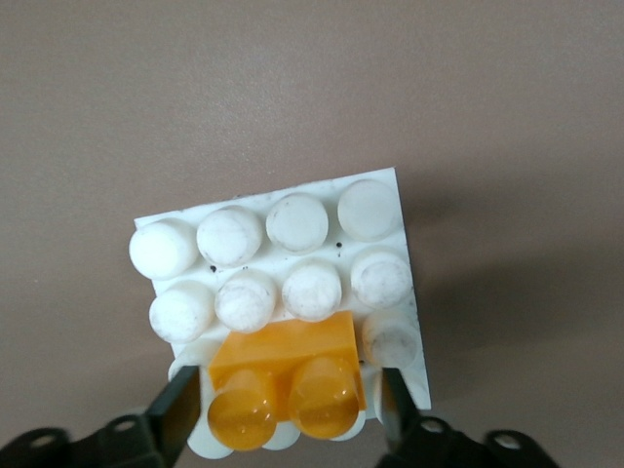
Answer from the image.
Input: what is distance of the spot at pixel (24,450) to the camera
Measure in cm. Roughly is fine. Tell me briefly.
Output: In this image, the depth of the spot at pixel (24,450) is roughly 10 cm.
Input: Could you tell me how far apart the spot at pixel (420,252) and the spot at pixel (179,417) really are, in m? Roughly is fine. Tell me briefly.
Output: From the spot at pixel (420,252) to the spot at pixel (179,417) it is 0.13 m.
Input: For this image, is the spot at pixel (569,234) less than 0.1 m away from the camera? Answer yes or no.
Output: No.
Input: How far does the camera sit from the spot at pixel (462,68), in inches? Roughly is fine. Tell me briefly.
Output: Measured from the camera, the spot at pixel (462,68) is 7 in away.
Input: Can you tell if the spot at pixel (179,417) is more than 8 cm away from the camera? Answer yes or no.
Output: Yes.
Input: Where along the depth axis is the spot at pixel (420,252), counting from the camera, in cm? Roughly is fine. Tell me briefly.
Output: The spot at pixel (420,252) has a depth from the camera of 18 cm.
